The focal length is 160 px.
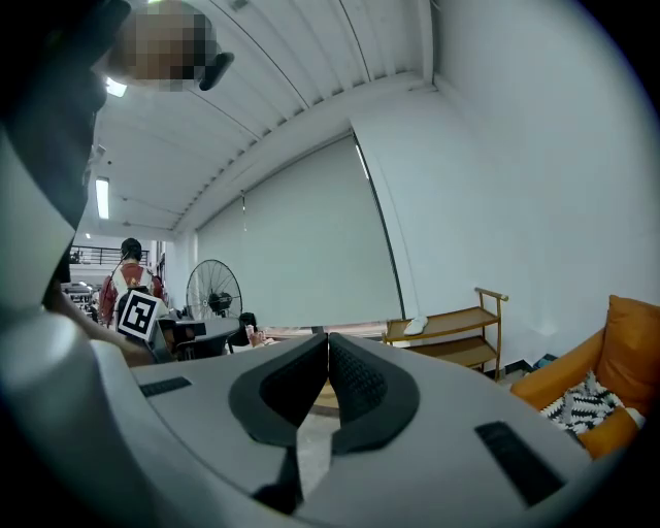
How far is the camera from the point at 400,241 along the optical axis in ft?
3.550

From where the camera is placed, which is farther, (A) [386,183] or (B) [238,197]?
(B) [238,197]

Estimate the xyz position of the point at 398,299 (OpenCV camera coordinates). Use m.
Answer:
(0.574, 0.343, 1.262)

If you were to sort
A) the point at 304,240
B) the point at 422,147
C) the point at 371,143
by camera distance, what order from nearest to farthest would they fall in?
the point at 422,147, the point at 371,143, the point at 304,240

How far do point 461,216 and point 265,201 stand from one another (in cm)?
211.4

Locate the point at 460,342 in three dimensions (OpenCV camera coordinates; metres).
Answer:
(0.870, 0.563, 0.804)

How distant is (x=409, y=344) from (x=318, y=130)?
7.360ft

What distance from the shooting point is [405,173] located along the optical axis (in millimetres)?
1071

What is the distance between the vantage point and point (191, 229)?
2703 millimetres

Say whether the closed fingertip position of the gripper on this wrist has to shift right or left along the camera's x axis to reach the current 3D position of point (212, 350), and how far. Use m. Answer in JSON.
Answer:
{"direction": "left", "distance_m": 0.191}

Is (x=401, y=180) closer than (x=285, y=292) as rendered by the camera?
Yes

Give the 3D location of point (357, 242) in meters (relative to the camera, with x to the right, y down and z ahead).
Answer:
(0.233, -0.156, 1.416)

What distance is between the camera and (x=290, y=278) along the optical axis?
1699 millimetres

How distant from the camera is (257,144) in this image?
162.0 cm

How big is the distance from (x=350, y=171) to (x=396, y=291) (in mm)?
1244

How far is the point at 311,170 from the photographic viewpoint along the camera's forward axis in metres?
1.641

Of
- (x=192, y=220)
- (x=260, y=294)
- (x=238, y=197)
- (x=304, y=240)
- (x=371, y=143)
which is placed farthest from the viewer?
(x=192, y=220)

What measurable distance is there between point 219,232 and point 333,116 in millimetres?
2482

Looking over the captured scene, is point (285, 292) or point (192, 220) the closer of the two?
point (285, 292)

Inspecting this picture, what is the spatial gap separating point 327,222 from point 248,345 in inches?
72.07

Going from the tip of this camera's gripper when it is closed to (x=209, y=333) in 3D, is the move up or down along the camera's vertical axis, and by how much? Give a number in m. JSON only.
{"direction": "down", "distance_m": 0.063}

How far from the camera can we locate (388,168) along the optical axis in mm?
1127

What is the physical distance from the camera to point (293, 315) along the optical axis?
1.674m

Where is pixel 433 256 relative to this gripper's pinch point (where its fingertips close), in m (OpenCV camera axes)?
(0.724, -0.078, 0.881)

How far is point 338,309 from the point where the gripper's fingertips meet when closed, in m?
1.431

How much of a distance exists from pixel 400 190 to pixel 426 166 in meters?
0.297

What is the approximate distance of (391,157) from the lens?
1.116m
